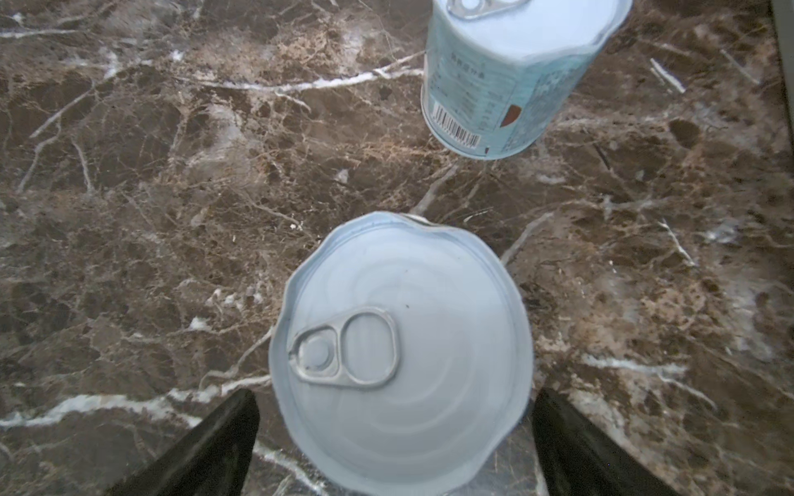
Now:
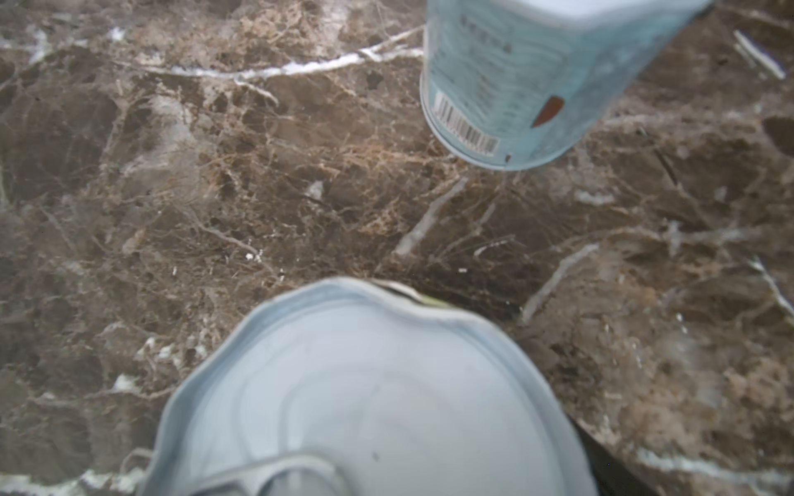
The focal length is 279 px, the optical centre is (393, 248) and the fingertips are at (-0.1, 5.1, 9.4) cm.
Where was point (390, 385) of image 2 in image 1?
[413, 269]
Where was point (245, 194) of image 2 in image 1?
[287, 179]
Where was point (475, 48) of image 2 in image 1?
[461, 74]
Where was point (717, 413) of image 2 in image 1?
[636, 327]
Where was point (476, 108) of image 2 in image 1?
[463, 113]
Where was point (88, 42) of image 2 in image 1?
[153, 62]
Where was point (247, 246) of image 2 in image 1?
[291, 219]
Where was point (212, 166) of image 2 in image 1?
[260, 158]
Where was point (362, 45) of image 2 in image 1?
[375, 66]
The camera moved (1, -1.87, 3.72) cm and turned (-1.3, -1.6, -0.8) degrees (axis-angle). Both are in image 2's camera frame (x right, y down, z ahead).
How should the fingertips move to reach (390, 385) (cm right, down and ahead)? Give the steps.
In image 1: (413, 269)
Lens distortion: small
Corrected for the turn = (413, 269) rotated by (1.3, 1.6, 0.8) degrees = (421, 263)
Shift in y = 263 - 385 = -122 px
Pixels from centre = 263 - 248 = 15 px
Depth = (focal length * move down - pixels from centre * move ahead) / shift = (279 * (-1.87) - 15 * 3.72) / (-122) = (-521.73 - 55.8) / (-122) = -577.53 / (-122) = 4.7 cm
Right of the camera = (x - centre x) * depth / focal length = (390 - 393) * 4.7 / 279 = -0.1 cm
Down from the camera = (y - centre y) * depth / focal length = (385 - 248) * 4.7 / 279 = 2.3 cm
From the fingertips = (right, down, depth) - fingertips = (-0.1, 2.3, 4.7) - (-0.1, 5.1, 9.4) = (0.0, -2.8, -4.7) cm
Between the fingers? no
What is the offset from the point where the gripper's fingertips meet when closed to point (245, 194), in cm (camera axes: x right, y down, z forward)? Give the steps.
In image 1: (287, 179)
Lens distortion: small
Corrected for the turn = (287, 179) rotated by (1.3, 1.6, 0.8) degrees = (296, 172)
Shift in x = 296 - 245 = 51 px
Pixels from centre = 296 - 393 = -97 px
Depth = (focal length * move right - pixels from centre * move ahead) / shift = (279 * 1 - (-97) * 3.72) / 51 = (279 - (-360.84)) / 51 = 639.84 / 51 = 12.5 cm
Right of the camera = (x - centre x) * depth / focal length = (245 - 393) * 12.5 / 279 = -6.6 cm
Down from the camera = (y - centre y) * depth / focal length = (194 - 248) * 12.5 / 279 = -2.4 cm
From the fingertips = (right, down, depth) - fingertips = (-6.6, -2.4, 12.5) - (-0.1, 5.1, 9.4) = (-6.5, -7.5, 3.1) cm
Between the fingers? no
